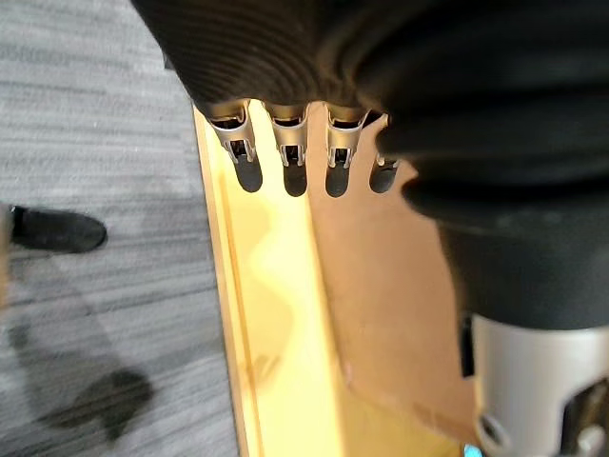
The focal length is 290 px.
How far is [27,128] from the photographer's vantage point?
1.456 ft

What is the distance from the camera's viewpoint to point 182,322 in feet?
1.734

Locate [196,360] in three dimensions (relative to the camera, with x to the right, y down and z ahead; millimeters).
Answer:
(-218, 228, 533)

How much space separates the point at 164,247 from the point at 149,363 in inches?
8.02

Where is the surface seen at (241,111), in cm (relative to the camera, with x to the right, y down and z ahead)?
(-2.7, -4.7, 10.6)

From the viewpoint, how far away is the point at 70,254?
1.500 feet

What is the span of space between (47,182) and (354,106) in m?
0.569

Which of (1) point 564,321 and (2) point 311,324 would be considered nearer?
(1) point 564,321

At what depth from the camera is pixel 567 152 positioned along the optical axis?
0.141 ft

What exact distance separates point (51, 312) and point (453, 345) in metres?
0.565

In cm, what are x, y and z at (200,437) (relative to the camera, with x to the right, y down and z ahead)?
(-20.6, 36.2, 51.9)

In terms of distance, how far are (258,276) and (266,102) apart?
1.131ft

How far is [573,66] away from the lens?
39 mm

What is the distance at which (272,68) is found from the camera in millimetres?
72

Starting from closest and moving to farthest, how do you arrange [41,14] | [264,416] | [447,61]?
[447,61] < [264,416] < [41,14]

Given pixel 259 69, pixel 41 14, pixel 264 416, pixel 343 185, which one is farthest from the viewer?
pixel 41 14

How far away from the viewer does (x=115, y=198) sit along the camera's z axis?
49.8 centimetres

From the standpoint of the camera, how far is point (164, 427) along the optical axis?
19.41 inches

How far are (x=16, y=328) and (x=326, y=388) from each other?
47.2cm

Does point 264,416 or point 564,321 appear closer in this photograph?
point 564,321

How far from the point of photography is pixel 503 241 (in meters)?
0.052

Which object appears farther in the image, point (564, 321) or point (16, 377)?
point (16, 377)

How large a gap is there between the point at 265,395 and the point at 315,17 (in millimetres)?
433
